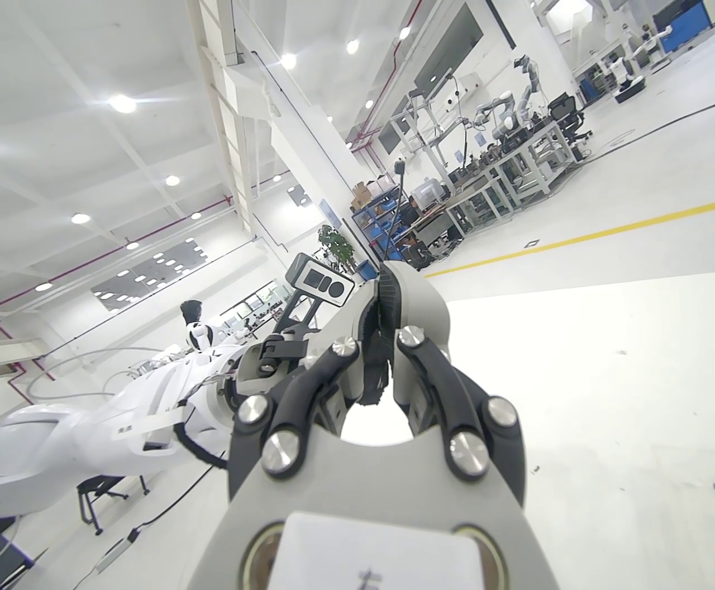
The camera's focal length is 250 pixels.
Prompt: Of the spot at x=102, y=166 and the spot at x=568, y=350, is the latter farther from the camera? Write 1 for yes and 0 for no.
Response: 0

Prompt: What's the z-distance of the spot at x=539, y=105 from the camera?
Response: 4.00 metres

Prompt: Which one is deeper in the image, the spot at x=170, y=506 or the spot at x=415, y=245?
Response: The spot at x=415, y=245

Prompt: what depth is the spot at x=500, y=164 at
Response: 3.65 metres

Prompt: How far is the spot at x=643, y=199 from me, looking through this camera?
Response: 2.00 metres

